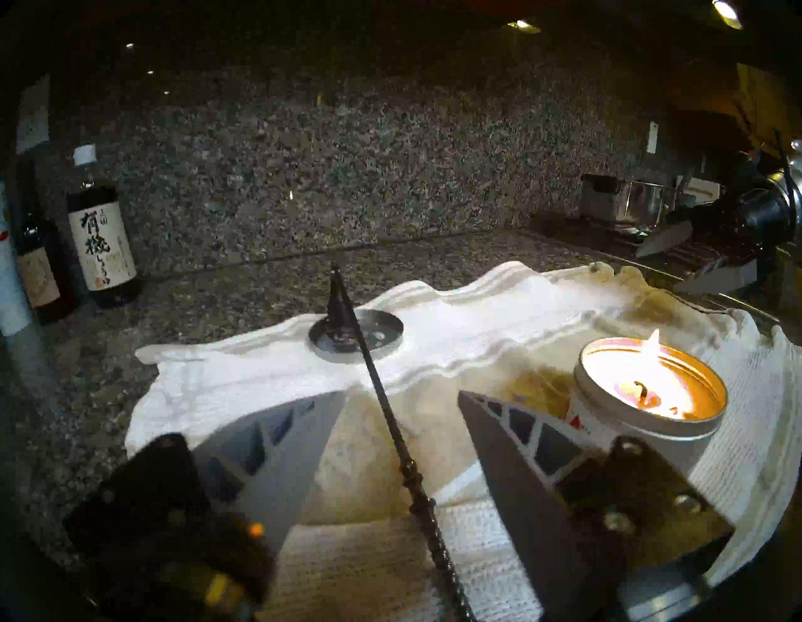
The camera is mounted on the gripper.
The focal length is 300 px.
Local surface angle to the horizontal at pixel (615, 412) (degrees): 85°
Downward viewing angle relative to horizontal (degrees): 27°
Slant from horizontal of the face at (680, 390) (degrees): 9°
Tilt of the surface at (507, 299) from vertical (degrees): 87°
